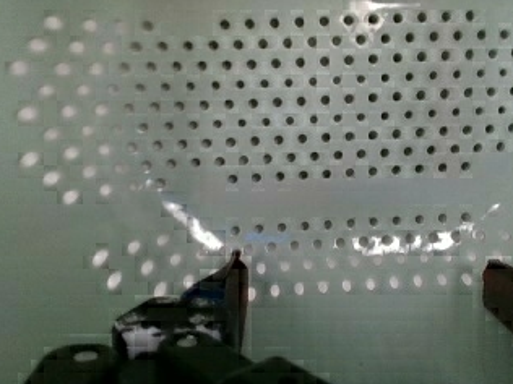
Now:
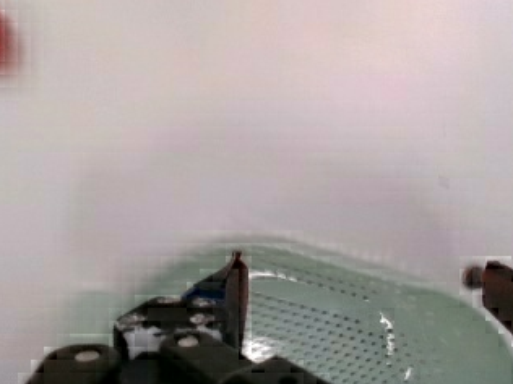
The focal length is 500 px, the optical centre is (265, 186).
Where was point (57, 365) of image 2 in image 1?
on the gripper
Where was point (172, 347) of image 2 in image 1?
on the gripper
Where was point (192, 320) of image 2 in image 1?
on the gripper
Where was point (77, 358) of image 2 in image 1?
on the gripper
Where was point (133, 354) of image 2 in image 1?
on the gripper
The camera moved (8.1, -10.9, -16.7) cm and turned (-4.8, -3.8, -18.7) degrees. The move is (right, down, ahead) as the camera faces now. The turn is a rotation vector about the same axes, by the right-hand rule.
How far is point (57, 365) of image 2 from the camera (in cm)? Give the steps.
Same point in image 1: it moves with the camera, so can't triangulate
Depth ≈ 9.4 cm
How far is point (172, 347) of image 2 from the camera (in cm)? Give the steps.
Same point in image 1: it moves with the camera, so can't triangulate
Depth ≈ 10.1 cm
